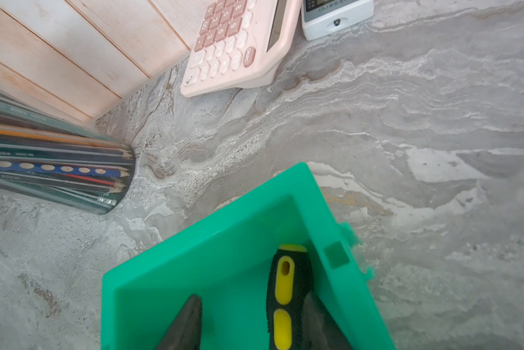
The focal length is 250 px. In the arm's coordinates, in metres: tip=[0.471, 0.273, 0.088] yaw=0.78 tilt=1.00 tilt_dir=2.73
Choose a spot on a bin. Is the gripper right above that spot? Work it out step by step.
Bin: pixel (182, 252)
Spot straight below the gripper: (313, 302)
Offset right in the picture ≈ -0.040 m
Offset up in the picture ≈ 0.022 m
Picture right, in the arm's axes = (cos(yaw), sin(yaw)) = (cos(0.78), sin(0.78)) = (0.711, 0.703)
Picture up, in the arm's axes = (-sin(yaw), cos(yaw)) = (-0.703, 0.711)
Move = offset right × picture right + offset up × picture up = -0.040 × (0.711, 0.703) + 0.022 × (-0.703, 0.711) = (-0.044, -0.012) m
New position = tip + move = (0.471, 0.273) + (-0.044, -0.012) = (0.427, 0.261) m
Distance to move = √((-0.044)² + (-0.012)²) = 0.046 m
Lined up (within 0.02 m)? 0.046 ≥ 0.02, so no
